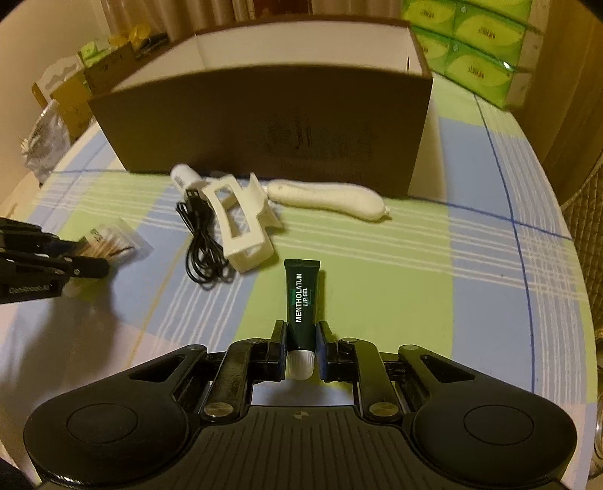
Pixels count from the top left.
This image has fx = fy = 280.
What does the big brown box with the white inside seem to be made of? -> It seems to be made of cardboard.
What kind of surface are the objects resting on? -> They are on a table covered with a plaid cloth in green, blue and white.
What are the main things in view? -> Lip gel tube, black cable, white plastic items, large brown box, green packs, clear plastic packaging, grippers
Depth reading at the dark green lip gel tube seen at column 302, row 298 (cm)? -> 13.5 cm
